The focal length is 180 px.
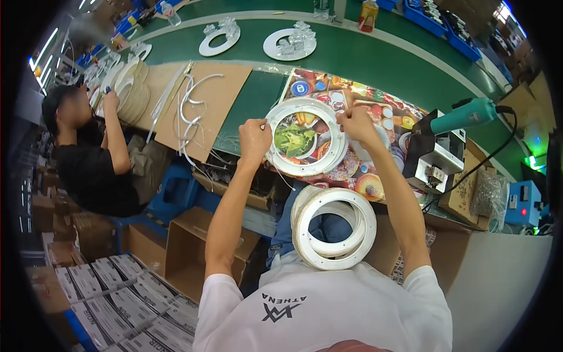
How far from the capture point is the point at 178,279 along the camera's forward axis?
78.2 centimetres

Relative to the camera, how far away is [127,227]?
116.9 cm

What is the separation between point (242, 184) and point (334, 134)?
27.9 centimetres

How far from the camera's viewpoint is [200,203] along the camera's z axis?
1097 mm

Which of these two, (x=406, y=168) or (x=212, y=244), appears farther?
(x=406, y=168)

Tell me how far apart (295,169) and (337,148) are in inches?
4.99

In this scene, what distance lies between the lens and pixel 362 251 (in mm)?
399

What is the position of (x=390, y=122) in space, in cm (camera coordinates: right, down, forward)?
(31.7, -15.1, 46.3)

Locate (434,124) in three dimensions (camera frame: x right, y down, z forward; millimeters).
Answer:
(290, -95, 253)

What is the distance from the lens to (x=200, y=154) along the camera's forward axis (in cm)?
51.3

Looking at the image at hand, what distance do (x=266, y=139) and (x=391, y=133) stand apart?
0.37 metres

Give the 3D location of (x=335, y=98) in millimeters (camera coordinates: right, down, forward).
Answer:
(151, -222, 494)

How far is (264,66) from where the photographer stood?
0.54m

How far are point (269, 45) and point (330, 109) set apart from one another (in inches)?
13.93

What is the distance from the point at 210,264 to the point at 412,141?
0.63m

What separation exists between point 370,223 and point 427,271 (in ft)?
0.71

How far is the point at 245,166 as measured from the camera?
357 millimetres

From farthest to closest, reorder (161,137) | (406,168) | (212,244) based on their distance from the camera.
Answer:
(161,137) → (406,168) → (212,244)

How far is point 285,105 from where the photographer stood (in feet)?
1.53

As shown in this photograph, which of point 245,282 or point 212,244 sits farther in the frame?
point 245,282

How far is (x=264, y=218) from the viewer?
1.12 m

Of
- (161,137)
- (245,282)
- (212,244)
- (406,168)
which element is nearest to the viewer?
(212,244)
